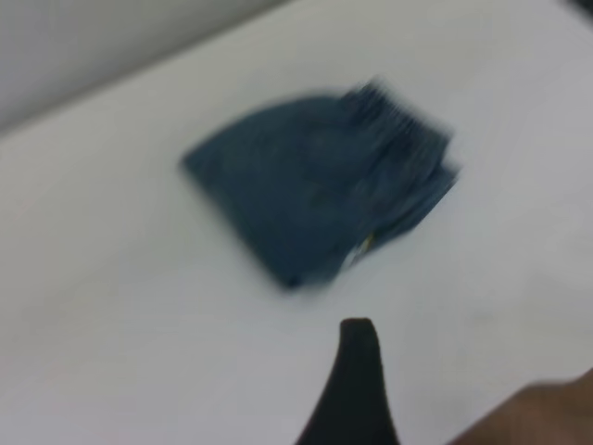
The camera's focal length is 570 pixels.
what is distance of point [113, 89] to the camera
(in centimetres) 61.2 centimetres
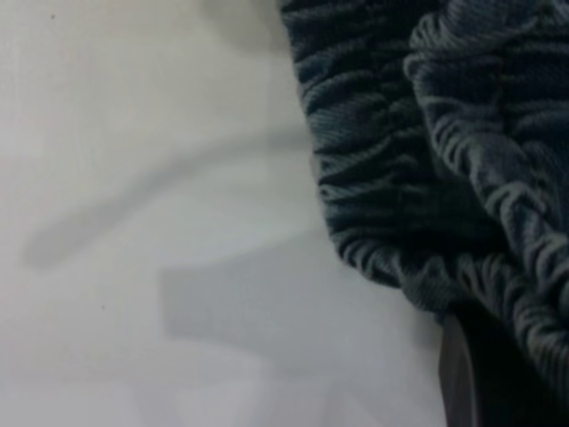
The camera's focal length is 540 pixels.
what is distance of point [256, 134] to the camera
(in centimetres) 12.6 centimetres
